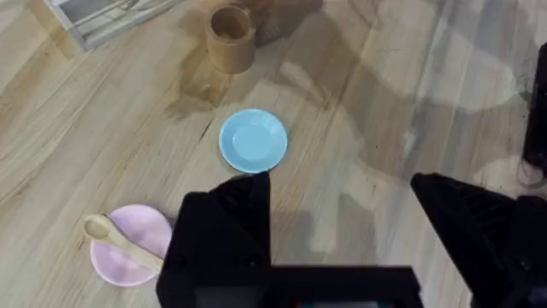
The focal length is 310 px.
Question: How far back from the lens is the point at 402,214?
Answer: 36.5 cm or so.

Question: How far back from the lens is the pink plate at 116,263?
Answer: 30.8 cm or so.

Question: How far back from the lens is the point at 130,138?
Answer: 35.7 cm or so.

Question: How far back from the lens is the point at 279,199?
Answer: 35.4 cm or so.

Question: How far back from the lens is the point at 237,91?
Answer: 39.0 cm or so.

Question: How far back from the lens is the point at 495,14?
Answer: 47.5 cm or so.

